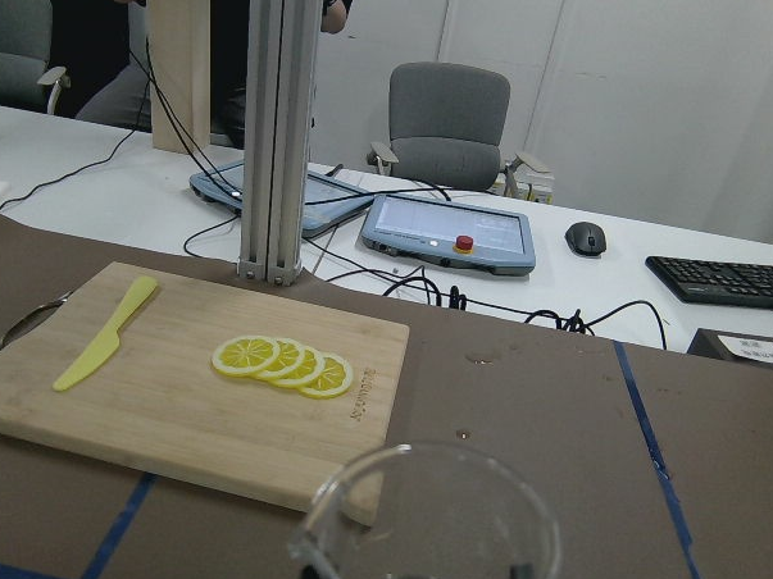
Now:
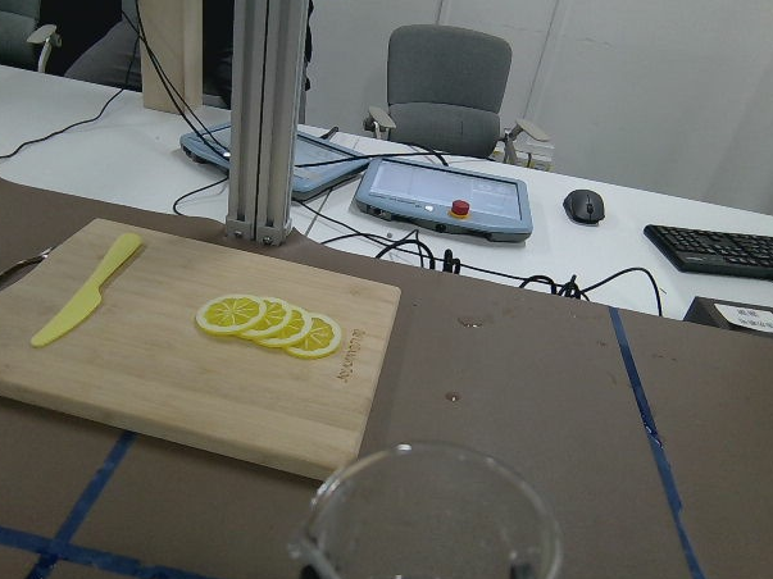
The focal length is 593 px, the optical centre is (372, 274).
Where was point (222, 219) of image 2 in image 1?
[234, 260]
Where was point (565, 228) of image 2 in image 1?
[568, 261]
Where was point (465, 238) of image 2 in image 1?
[470, 273]
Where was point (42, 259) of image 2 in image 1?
[62, 303]
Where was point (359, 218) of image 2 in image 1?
[365, 254]
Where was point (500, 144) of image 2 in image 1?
[501, 175]
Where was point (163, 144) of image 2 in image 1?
[172, 184]
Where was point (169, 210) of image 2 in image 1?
[181, 251]
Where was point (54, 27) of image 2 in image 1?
[64, 69]
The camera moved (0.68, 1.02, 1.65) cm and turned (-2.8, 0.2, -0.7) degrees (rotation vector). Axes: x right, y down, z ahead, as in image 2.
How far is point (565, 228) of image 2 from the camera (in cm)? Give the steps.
Same point in image 1: (568, 261)
Lens distortion: small
Corrected for the turn = (568, 261) rotated by (2.8, -0.2, 0.7) degrees = (566, 234)
Shift in y = 234 − 228 = 6 px, too small to triangulate
Estimated depth ≈ 106.0 cm
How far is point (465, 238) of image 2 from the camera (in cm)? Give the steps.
Same point in image 1: (470, 273)
Lens distortion: small
Corrected for the turn = (470, 273) rotated by (2.8, -0.2, 0.7) degrees = (468, 245)
Shift in y = 245 − 238 = 7 px, too small to triangulate
Estimated depth ≈ 96.4 cm
